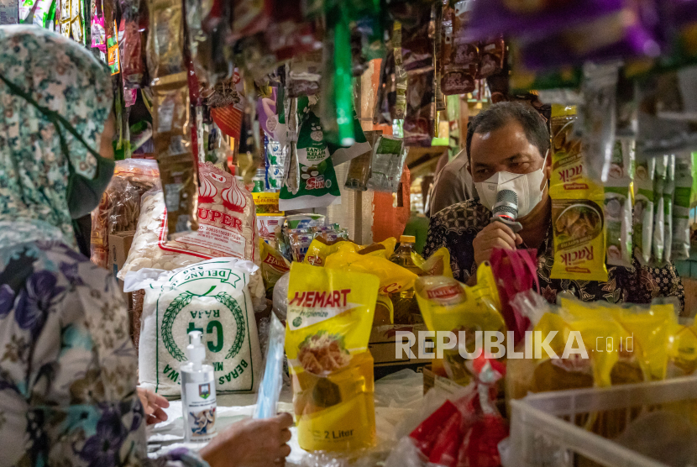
### I'd like the distance from the camera to the white pouch package at pixel (200, 312). I need it in inches.
52.7

### Range to the red and white package at pixel (211, 233), in inches?
59.6

### The hand sanitizer bottle at pixel (197, 392) is how far from the camera, in inches?
44.8

### Is the man wearing face mask at pixel (525, 175) at less than 30 inches from the camera? Return a boolean.
False

### What's the z-distance of point (646, 10) from the camera, in inches?
28.8

### If I'm looking through this camera, how far away is point (627, 348), in inches?
38.6

